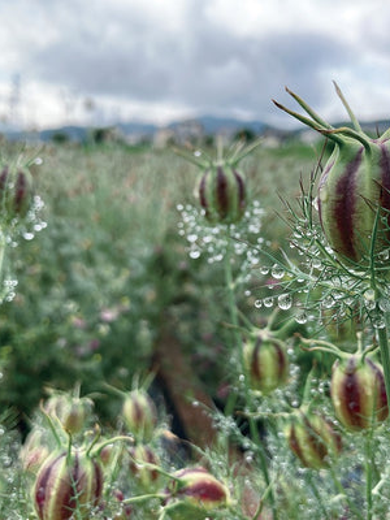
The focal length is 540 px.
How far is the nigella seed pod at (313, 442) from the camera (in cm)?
18.9
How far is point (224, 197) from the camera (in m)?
0.24
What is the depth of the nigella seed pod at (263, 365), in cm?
21.5
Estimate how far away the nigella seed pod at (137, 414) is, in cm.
22.1
